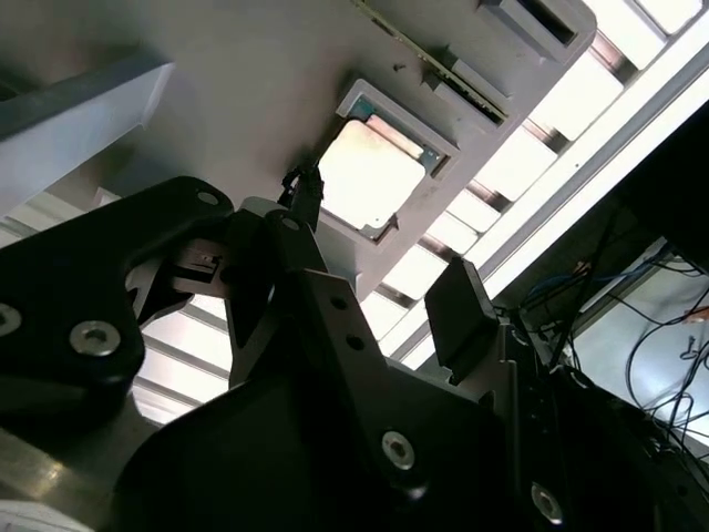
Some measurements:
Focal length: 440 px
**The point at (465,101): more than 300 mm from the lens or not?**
No.

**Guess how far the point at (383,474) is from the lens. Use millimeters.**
Around 61 mm.

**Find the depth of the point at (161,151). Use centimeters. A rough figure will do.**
Around 21 cm.

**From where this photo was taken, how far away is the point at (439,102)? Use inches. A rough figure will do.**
Around 8 in.

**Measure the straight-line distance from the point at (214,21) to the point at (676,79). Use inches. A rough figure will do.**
Around 8 in.

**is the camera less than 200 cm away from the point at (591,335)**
Yes.

